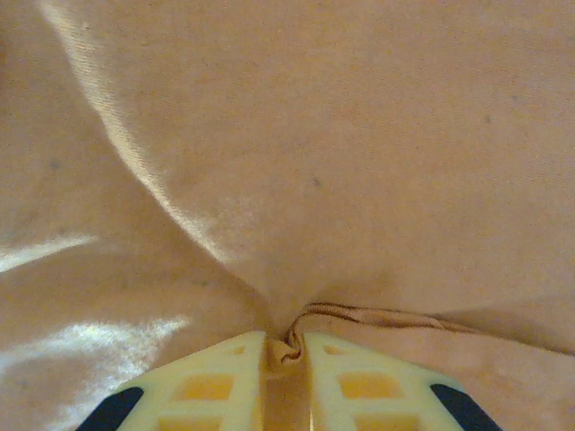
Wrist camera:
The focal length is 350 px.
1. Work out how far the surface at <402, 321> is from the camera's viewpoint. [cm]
about 10.5 cm
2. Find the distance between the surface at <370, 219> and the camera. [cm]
about 10.0 cm
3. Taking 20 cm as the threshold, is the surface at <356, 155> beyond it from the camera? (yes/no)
no
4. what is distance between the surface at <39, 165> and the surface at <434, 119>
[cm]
about 10.7 cm
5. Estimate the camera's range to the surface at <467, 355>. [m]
about 0.105 m
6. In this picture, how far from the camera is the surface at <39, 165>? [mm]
about 95 mm
